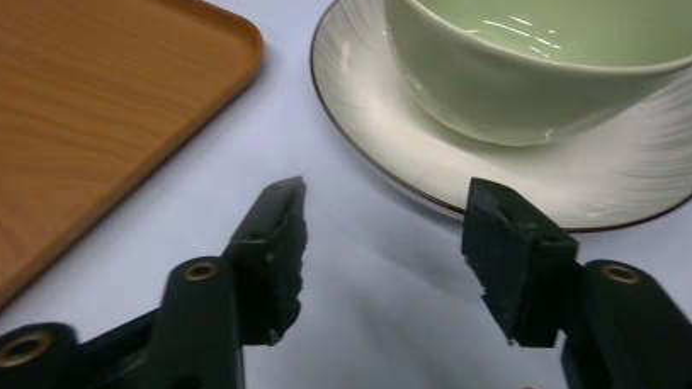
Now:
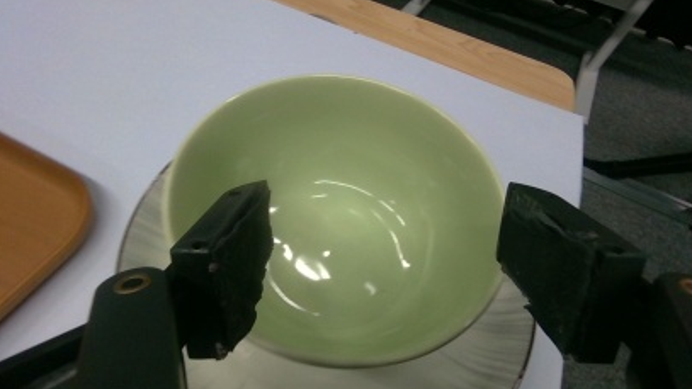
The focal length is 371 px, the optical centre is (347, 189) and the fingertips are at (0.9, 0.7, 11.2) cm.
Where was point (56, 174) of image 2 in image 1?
[229, 25]
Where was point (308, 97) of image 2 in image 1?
out of view
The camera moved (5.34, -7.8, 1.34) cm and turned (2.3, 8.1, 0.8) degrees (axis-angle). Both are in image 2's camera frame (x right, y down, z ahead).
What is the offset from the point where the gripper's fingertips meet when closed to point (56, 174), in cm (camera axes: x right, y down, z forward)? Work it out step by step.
Same point in image 1: (229, 25)
Lens distortion: small
Without the rotation = (229, 25) rotated by (-2.3, -8.1, -0.8) degrees = (168, 36)
Disparity in y = 36 - 174 = -138 px
Pixels from centre = 36 - 189 = -153 px
Depth = (focal length * move down - pixels from centre * move ahead) / disparity = (371 * (-7.8) - (-153) * 1.34) / (-138) = (-2893.8 - (-205.02)) / (-138) = -2688.78 / (-138) = 19.5 cm
Right of the camera ~ -15.5 cm
Down from the camera ~ -0.8 cm
Offset = (right, down, depth) - fingertips = (-15.5, -0.8, 19.5) - (0.9, 0.7, 11.2) = (-16.4, -1.5, 8.3) cm
Would closing now pinch that exact spot? no
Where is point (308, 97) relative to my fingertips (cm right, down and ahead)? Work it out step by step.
Same point in image 1: out of view, so can't triangulate
Estimated depth ~ 16.8 cm
Right of the camera = (x - centre x) * depth / focal length = (308 - 347) * 16.8 / 371 = -1.8 cm
Down from the camera = (y - centre y) * depth / focal length = (97 - 189) * 16.8 / 371 = -4.2 cm
Offset = (right, down, depth) - fingertips = (-1.8, -4.2, 16.8) - (0.9, 0.7, 11.2) = (-2.7, -4.9, 5.6) cm
Would closing now pinch that exact spot? no
